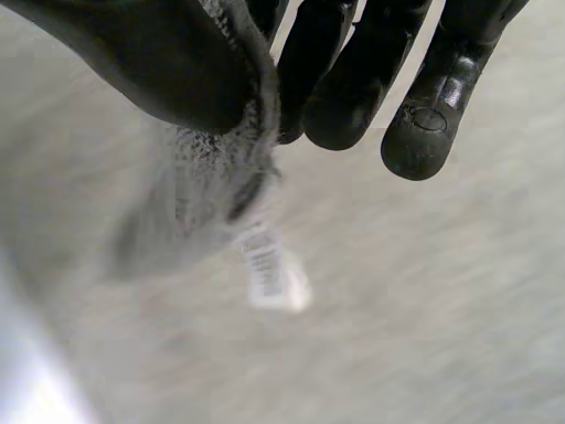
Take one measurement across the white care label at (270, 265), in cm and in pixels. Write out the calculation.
Actual size ≈ 6.8 cm
Endpoints: (248, 270), (298, 261)
Size in pixels = sqrt((298 - 248)^2 + (270 - 261)^2) = 51 px
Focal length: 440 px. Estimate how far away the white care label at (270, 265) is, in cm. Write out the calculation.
Distance = focal length * actual size / size in pixels = 440 * 6.8 / 51 = 58.7 cm
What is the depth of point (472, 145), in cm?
59.2
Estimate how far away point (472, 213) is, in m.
0.585
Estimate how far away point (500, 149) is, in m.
0.591
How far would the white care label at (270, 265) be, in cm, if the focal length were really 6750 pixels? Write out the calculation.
Distance = focal length * actual size / size in pixels = 6750 * 6.8 / 51 = 900.0 cm
